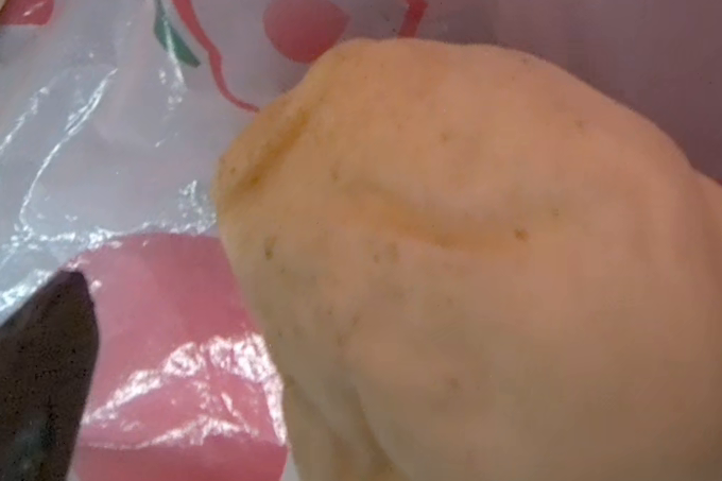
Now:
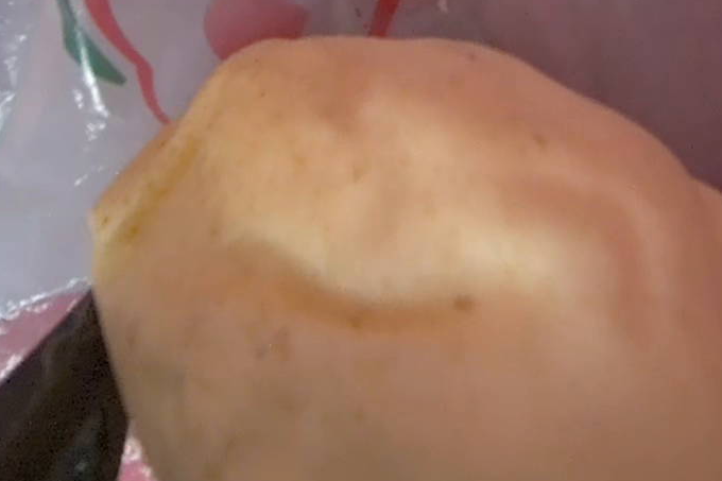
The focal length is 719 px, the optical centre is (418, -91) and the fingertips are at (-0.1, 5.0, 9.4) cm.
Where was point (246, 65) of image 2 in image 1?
[348, 55]
